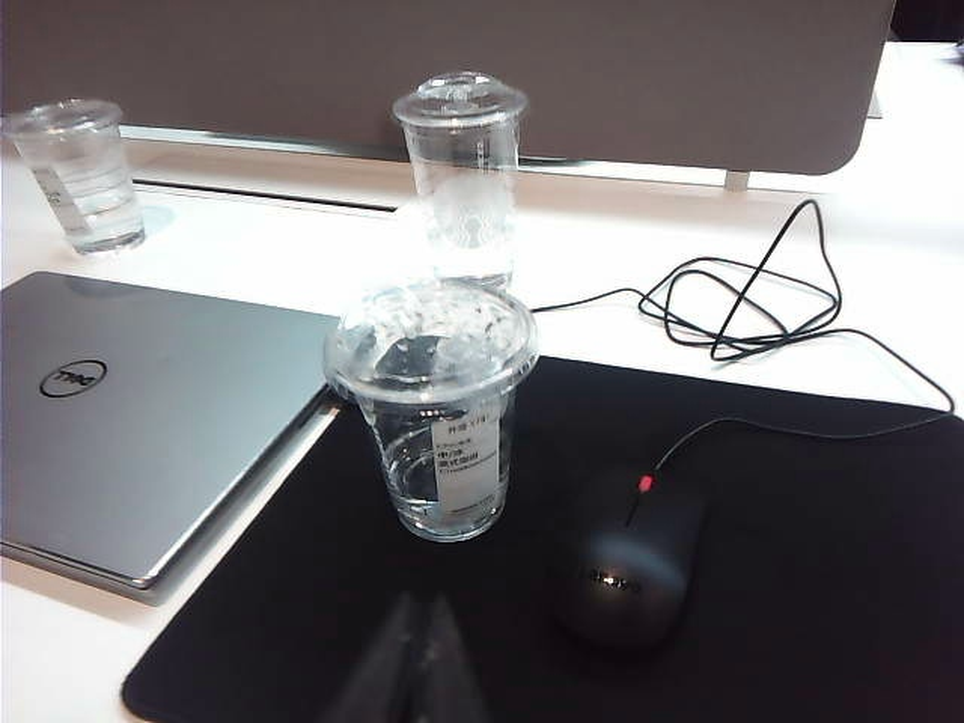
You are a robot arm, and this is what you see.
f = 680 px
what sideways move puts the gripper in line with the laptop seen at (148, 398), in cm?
Left 20.8 cm
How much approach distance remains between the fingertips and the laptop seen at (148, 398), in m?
About 0.283 m
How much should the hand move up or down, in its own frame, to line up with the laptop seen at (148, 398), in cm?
Down 16.1 cm
